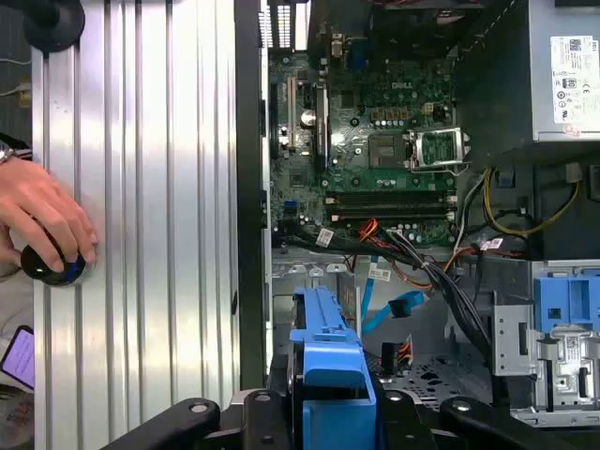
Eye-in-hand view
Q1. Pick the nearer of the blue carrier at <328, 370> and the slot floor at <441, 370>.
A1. The blue carrier

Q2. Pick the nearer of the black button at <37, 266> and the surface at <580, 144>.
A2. The surface at <580, 144>

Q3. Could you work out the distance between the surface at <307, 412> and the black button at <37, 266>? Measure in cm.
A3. About 43.5 cm

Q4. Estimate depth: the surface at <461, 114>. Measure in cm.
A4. About 45.7 cm

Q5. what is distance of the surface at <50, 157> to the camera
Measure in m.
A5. About 0.475 m

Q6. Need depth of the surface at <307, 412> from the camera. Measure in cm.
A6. About 10.6 cm

